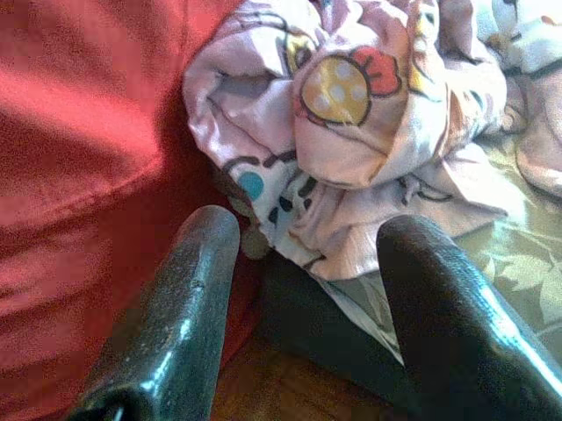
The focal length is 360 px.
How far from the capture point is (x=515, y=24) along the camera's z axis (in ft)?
1.251

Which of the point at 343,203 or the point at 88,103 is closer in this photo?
the point at 88,103

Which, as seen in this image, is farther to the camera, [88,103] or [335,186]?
[335,186]

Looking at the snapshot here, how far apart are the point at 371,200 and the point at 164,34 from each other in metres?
0.208

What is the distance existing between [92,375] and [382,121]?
274 millimetres

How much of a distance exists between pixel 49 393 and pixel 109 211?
190 millimetres

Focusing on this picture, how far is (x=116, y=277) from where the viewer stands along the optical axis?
328mm

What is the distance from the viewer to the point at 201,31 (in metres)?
0.311

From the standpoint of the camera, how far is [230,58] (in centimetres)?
32.6

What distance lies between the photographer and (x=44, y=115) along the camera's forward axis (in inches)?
7.46

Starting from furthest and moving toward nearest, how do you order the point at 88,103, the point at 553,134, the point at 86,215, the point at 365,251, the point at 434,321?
the point at 553,134
the point at 365,251
the point at 86,215
the point at 88,103
the point at 434,321

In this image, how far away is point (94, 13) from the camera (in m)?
0.188

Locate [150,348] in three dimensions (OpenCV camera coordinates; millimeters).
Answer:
(-20, 22, 55)

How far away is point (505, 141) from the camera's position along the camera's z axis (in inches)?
15.17

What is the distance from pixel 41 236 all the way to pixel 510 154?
435 mm

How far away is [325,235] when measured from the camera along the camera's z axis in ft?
1.079

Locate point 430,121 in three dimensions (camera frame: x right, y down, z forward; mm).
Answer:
(116, -69, 273)

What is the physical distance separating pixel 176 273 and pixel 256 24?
32.4 centimetres

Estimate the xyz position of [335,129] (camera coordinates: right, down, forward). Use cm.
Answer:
(4.5, -6.7, 29.5)

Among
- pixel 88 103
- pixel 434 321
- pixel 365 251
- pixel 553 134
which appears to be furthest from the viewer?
pixel 553 134

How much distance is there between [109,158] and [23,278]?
10.2 cm

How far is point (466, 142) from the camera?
323mm

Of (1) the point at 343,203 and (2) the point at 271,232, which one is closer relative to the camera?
(1) the point at 343,203
